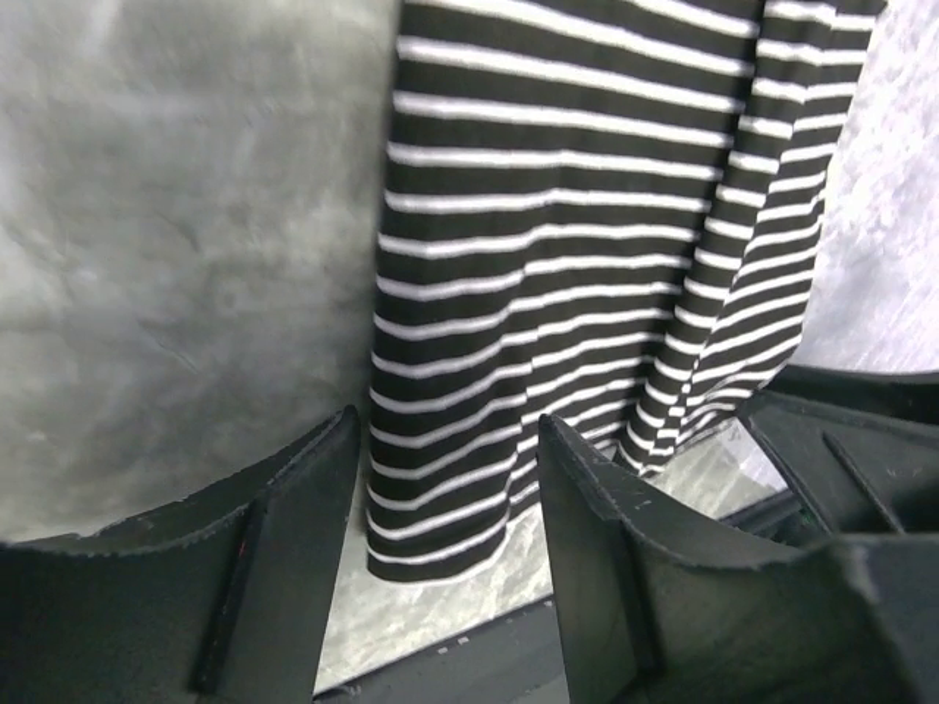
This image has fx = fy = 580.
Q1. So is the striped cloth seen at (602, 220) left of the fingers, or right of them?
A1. right

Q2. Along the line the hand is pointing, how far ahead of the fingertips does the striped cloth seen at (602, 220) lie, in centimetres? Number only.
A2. 5.1

